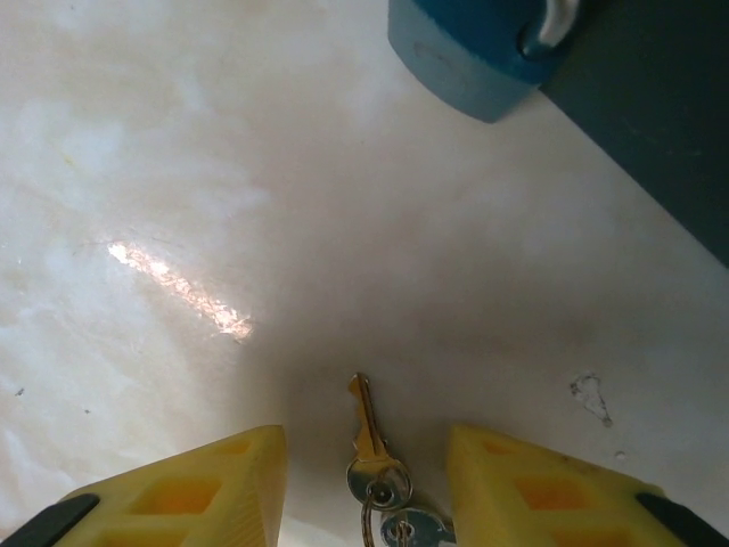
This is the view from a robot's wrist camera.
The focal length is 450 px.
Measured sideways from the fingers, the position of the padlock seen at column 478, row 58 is 14 millimeters to the right.
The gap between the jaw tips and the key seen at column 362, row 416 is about 7 millimeters.
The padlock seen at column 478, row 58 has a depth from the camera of 56 millimeters.
